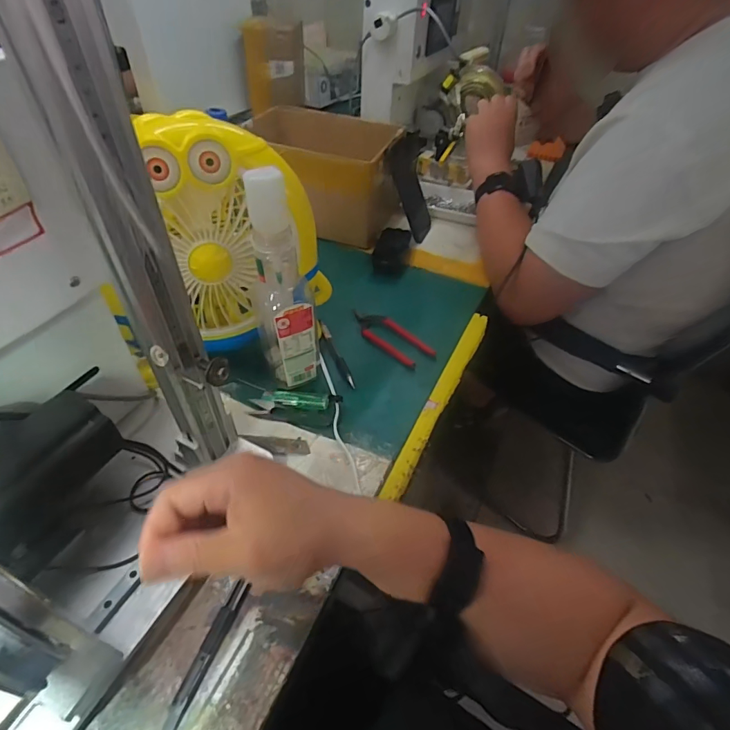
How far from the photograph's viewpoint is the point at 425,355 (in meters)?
0.554

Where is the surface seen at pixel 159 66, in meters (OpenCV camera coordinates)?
(-0.436, -0.633, 0.924)

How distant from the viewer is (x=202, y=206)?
47.8cm

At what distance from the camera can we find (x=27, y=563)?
0.353 metres

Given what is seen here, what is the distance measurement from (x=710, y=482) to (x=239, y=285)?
1.214 m

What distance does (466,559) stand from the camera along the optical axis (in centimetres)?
29.4

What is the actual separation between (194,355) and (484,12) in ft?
3.358

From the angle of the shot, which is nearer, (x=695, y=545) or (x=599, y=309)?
(x=599, y=309)

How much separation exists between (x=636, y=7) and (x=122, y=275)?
0.745 m

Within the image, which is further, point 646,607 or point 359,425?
point 359,425

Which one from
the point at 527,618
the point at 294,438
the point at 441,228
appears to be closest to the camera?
the point at 527,618

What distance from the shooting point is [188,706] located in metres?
0.315

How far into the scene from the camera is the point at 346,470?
436mm

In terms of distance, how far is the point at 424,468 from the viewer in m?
1.268

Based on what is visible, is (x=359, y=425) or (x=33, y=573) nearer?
(x=33, y=573)

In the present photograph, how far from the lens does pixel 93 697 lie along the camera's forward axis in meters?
0.295

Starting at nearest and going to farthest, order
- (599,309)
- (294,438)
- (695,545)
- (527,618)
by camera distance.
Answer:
(527,618) < (294,438) < (599,309) < (695,545)

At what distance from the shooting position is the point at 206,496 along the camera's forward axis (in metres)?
0.248

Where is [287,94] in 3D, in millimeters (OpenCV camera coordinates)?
(-214, -746, 1200)

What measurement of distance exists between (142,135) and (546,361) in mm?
731

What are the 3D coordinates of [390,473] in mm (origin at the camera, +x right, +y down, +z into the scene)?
(25, 109, 438)

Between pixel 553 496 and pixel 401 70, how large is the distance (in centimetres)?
99.6

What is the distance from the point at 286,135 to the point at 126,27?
42.2cm
